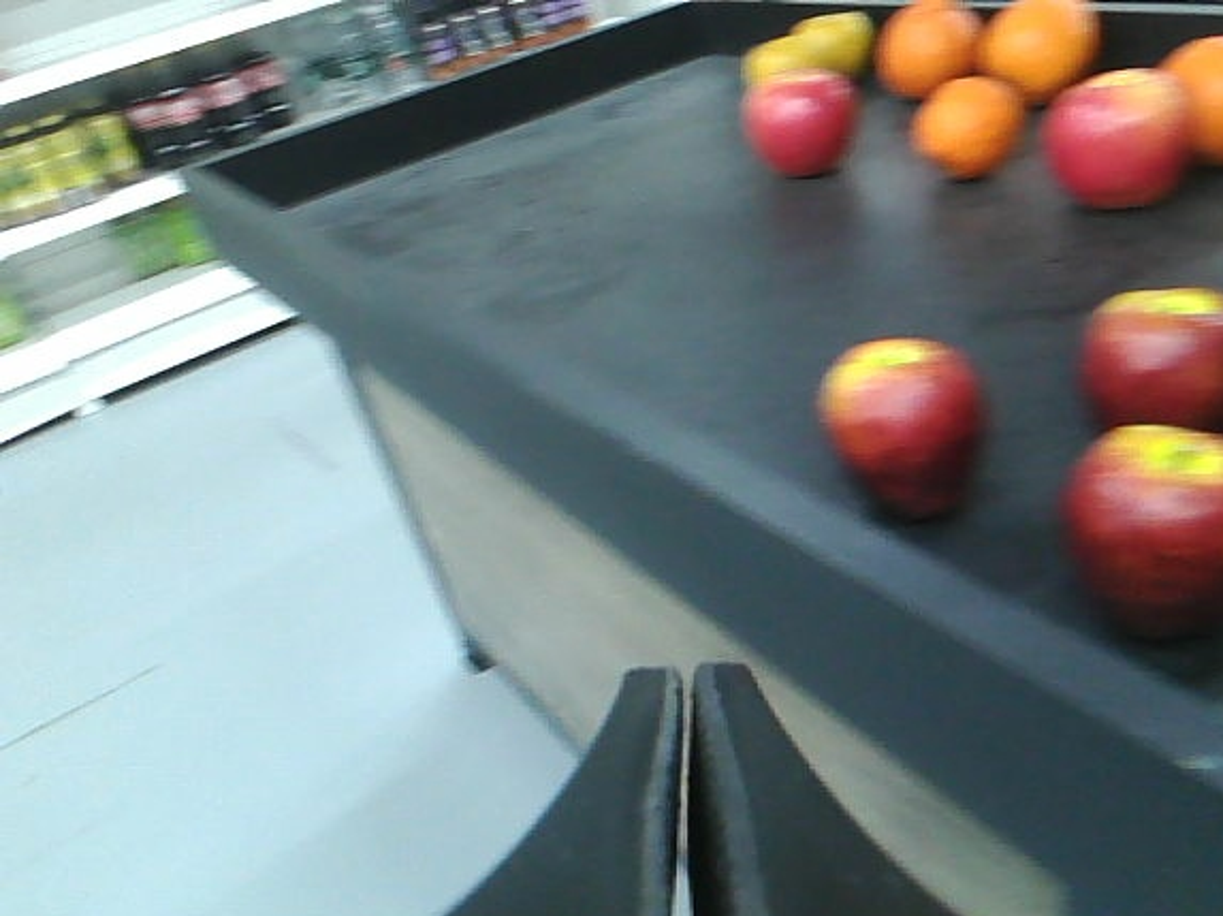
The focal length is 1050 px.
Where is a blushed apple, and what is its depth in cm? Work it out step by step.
Position in the image: (1117, 129)
Opposite edges: (1109, 74), (1128, 205)
Size in pixels = sqrt((1128 - 1109)^2 + (205 - 74)^2) = 132 px
Real size ≈ 9.2 cm
Depth = focal length * real size / size in pixels = 1050 * 9.2 / 132 = 73.2 cm
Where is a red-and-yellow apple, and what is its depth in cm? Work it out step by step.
Position in the image: (903, 406)
Opposite edges: (871, 343), (953, 507)
Size in pixels = sqrt((953 - 871)^2 + (507 - 343)^2) = 183 px
Real size ≈ 9.0 cm
Depth = focal length * real size / size in pixels = 1050 * 9.0 / 183 = 51.6 cm
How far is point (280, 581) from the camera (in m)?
1.824
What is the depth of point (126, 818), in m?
1.427
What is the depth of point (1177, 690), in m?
0.324
